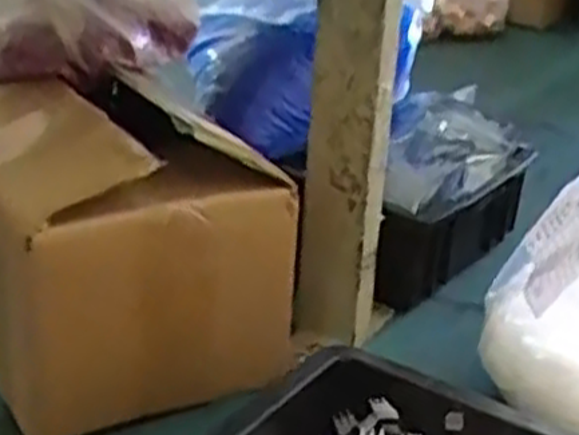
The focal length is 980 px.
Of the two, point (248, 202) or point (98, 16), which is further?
point (98, 16)

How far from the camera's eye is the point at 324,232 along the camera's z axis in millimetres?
672

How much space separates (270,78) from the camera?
78.4 centimetres

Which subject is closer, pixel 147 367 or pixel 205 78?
pixel 147 367

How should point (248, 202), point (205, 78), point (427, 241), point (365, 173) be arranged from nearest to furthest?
point (248, 202) < point (365, 173) < point (427, 241) < point (205, 78)

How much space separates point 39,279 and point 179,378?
0.120m

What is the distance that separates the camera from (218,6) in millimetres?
901

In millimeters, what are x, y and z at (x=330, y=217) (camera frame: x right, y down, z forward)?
(28, 0, 664)

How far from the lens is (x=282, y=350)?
0.668m

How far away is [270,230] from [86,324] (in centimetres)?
12.7

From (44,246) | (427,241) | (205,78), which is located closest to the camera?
(44,246)

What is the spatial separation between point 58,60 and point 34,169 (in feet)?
0.345

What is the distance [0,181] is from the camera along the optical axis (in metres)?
0.588

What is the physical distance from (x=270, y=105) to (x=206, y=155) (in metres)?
0.236

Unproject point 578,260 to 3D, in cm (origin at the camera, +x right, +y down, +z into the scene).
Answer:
(17.0, 2.5, 56.5)

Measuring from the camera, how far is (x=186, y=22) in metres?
0.708

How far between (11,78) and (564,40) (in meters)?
1.226

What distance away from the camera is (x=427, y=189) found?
756mm

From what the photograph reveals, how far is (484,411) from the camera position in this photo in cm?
53.1

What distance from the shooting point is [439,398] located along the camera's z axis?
1.774 ft

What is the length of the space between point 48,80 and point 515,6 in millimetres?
1171

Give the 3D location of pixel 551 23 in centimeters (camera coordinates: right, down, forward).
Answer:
(45.5, -33.7, 168.4)

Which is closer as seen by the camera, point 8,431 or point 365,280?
point 8,431
